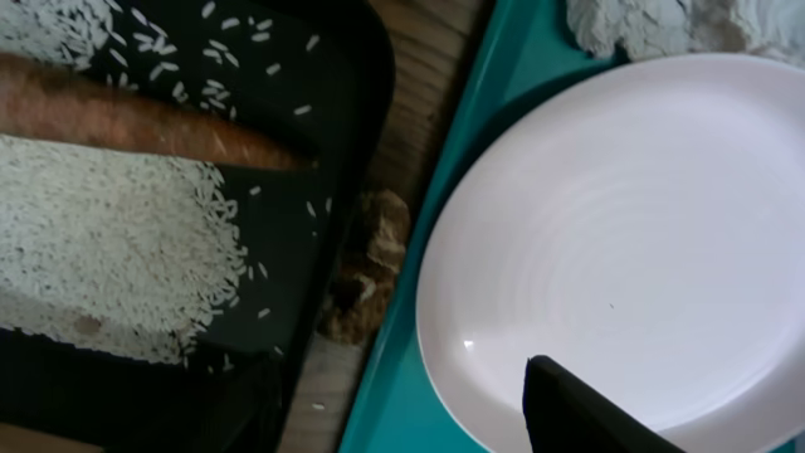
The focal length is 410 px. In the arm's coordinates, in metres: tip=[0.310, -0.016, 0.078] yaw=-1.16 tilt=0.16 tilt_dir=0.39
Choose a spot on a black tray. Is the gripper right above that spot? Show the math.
Black tray: at (91, 397)
Spot straight below the gripper: (401, 273)
Offset right in the picture: about -0.151 m
Offset up in the picture: about -0.079 m
Picture right, in the arm's axes = (cos(yaw), sin(yaw)) = (cos(-1.16), sin(-1.16)) = (0.399, -0.917)
Picture up, in the arm's axes = (-sin(yaw), cos(yaw)) = (0.917, 0.399)
Move = offset right * picture right + offset up * picture up = -0.151 * (0.399, -0.917) + (-0.079) * (0.917, 0.399) = (-0.133, 0.107) m
New position = tip + move = (0.310, -0.016) + (-0.133, 0.107) = (0.177, 0.091) m
Length of the move = sqrt((-0.133)^2 + 0.107^2) = 0.171 m
Lined up (within 0.02 m)? 0.171 >= 0.02, so no
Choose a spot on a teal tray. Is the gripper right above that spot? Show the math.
Teal tray: at (530, 62)
Spot straight below the gripper: (401, 273)
Offset right in the picture: about 0.046 m
Offset up in the picture: about 0.075 m
Picture right, in the arm's axes = (cos(yaw), sin(yaw)) = (cos(-1.16), sin(-1.16)) = (0.399, -0.917)
Picture up, in the arm's axes = (-sin(yaw), cos(yaw)) = (0.917, 0.399)
Move = offset right * picture right + offset up * picture up = 0.046 * (0.399, -0.917) + 0.075 * (0.917, 0.399) = (0.087, -0.012) m
New position = tip + move = (0.310, -0.016) + (0.087, -0.012) = (0.397, -0.028) m
Length of the move = sqrt(0.087^2 + (-0.012)^2) = 0.088 m
Lined up (within 0.02 m)? 0.088 >= 0.02, so no
